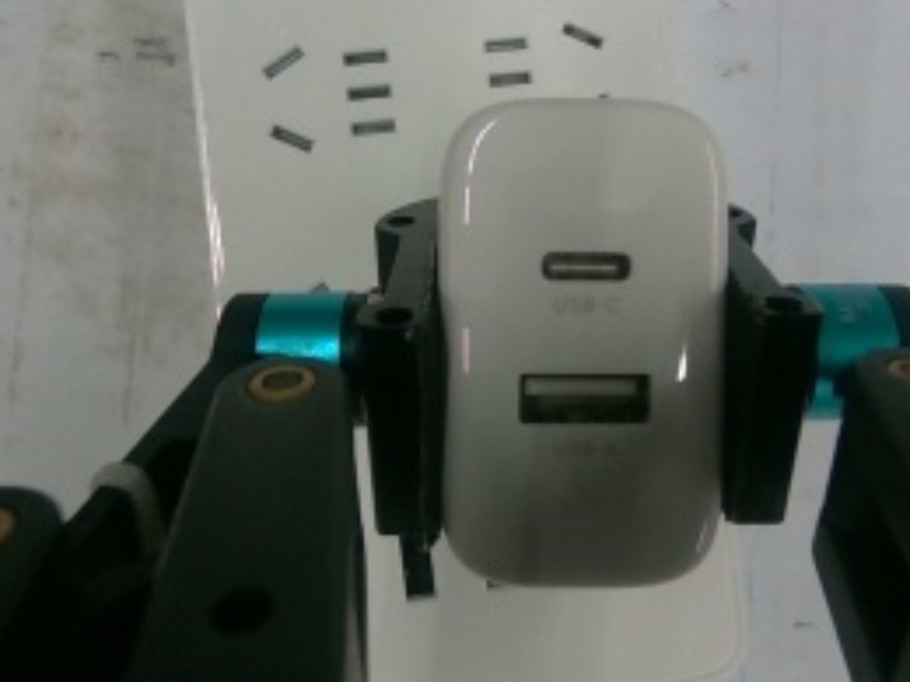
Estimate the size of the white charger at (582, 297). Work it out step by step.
Physical size ≈ 6.2 cm
Edges: (582, 103), (582, 585)
Apparent size = 585 − 103 = 482 px
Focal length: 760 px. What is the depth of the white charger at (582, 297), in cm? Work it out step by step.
Depth = focal length × physical size ÷ apparent size = 760 × 6.2 ÷ 482 = 9.8 cm
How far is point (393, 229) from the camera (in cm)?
10.9
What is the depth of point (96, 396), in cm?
15.7
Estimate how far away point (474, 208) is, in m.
0.095
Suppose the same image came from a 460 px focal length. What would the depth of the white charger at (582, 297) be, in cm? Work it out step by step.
Depth = focal length × physical size ÷ apparent size = 460 × 6.2 ÷ 482 = 5.9 cm
